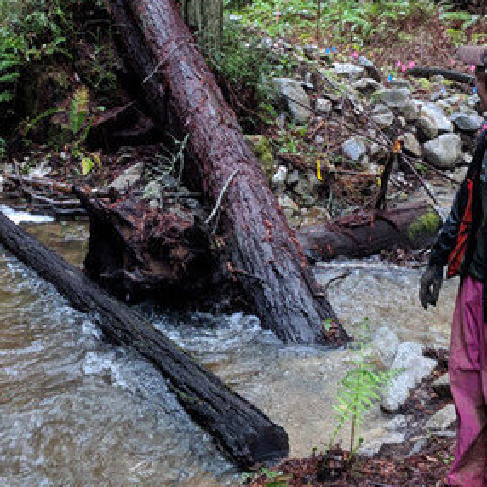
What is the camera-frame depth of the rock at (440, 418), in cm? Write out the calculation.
Edge pixels: (425, 429), (455, 408)
Real size across the view ≈ 23.2 cm
Apparent size = √((455 − 425)² + (429 − 408)²) = 37 px
Focal length ≈ 610 px
Depth = focal length × real size ÷ apparent size = 610 × 23.2 ÷ 37 = 382.5 cm
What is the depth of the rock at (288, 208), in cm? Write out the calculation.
Edge pixels: (280, 194), (297, 219)
Real size across the view ≈ 40.2 cm
Apparent size = √((297 − 280)² + (219 − 194)²) = 30 px
Depth = focal length × real size ÷ apparent size = 610 × 40.2 ÷ 30 = 817.4 cm
